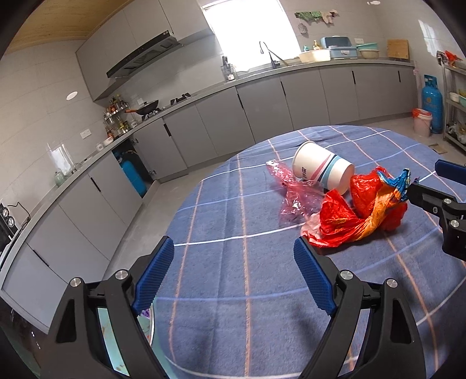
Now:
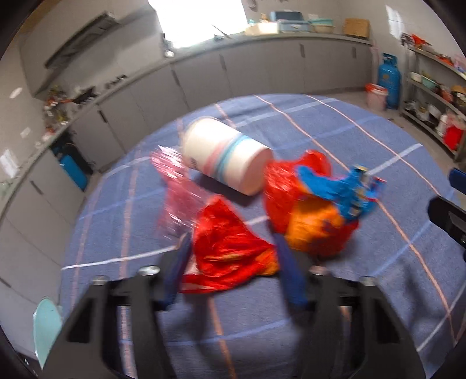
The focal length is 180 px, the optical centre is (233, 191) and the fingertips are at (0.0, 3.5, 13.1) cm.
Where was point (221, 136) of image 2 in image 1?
[323, 155]
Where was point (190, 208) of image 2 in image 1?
[304, 201]
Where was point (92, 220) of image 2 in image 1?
[198, 210]
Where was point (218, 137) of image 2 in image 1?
[321, 155]
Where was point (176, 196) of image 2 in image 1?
[293, 193]
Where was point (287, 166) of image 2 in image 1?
[366, 175]
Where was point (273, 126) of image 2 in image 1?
[346, 150]
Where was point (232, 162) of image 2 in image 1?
[332, 172]
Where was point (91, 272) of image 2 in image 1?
[204, 248]
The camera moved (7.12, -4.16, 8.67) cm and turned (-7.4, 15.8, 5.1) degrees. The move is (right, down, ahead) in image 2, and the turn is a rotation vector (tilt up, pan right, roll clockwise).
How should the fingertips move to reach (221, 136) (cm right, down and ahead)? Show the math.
Match in image 1: (323, 155)
Lens distortion: too large to triangulate
Depth ≈ 17.4 cm
Right of the camera ≈ -1.2 cm
Down from the camera ≈ -5.5 cm
From the fingertips = (right, down, depth) - fingertips = (-1.2, -5.5, 17.4) - (0.0, 3.5, 13.1) = (-1.2, -9.0, 4.3) cm
If I closed now, would that point be between the fingertips? no
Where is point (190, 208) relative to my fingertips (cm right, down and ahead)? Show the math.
Match in image 1: (304, 201)
Lens distortion: too large to triangulate
Depth ≈ 16.7 cm
Right of the camera = (x - centre x) * depth / focal length = (190 - 233) * 16.7 / 180 = -4.0 cm
Down from the camera = (y - centre y) * depth / focal length = (208 - 191) * 16.7 / 180 = 1.6 cm
From the fingertips = (right, down, depth) - fingertips = (-4.0, 1.6, 16.7) - (0.0, 3.5, 13.1) = (-4.0, -1.9, 3.6) cm
If I closed now, would that point be between the fingertips? no
